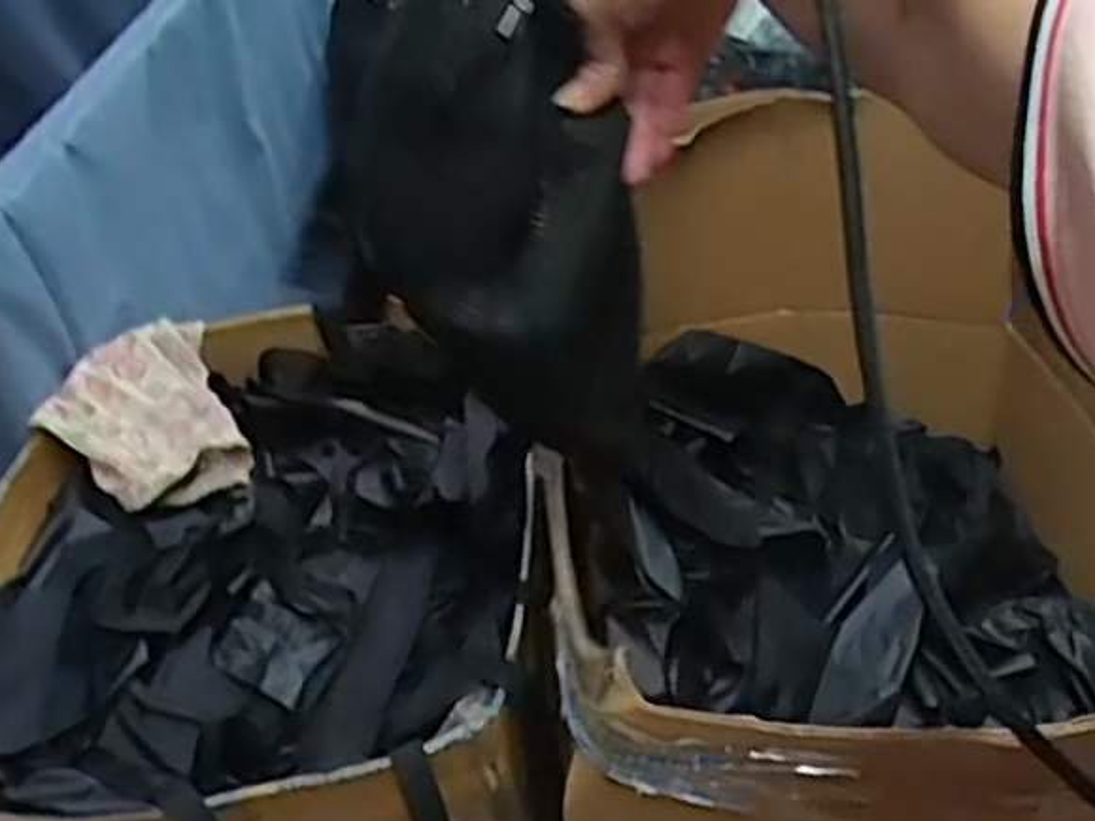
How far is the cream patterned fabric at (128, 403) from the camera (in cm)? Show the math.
Endpoints: (33, 427), (203, 362)
Physical span ≈ 15.3 cm
Apparent span = √((203 − 33)² + (427 − 362)²) = 182 px
Focal length ≈ 1160 px
Distance from the camera = focal length × physical span / apparent span = 1160 × 15.3 / 182 = 97.5 cm
